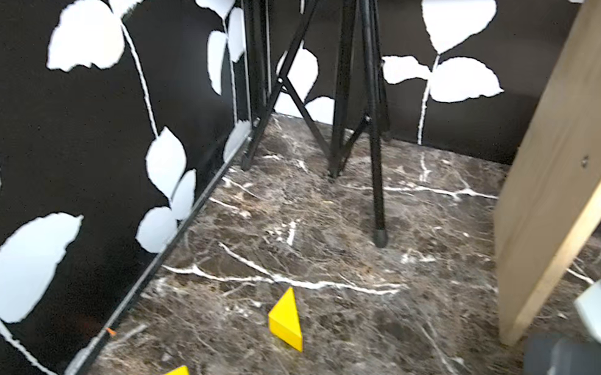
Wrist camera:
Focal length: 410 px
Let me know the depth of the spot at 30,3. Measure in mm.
330 millimeters

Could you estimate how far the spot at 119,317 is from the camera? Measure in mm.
455 millimeters

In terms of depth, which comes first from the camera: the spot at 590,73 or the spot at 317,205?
the spot at 590,73

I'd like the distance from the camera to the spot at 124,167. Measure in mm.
465 millimeters

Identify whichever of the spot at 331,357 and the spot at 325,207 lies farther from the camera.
the spot at 325,207

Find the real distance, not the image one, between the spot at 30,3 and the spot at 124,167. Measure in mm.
179 millimeters

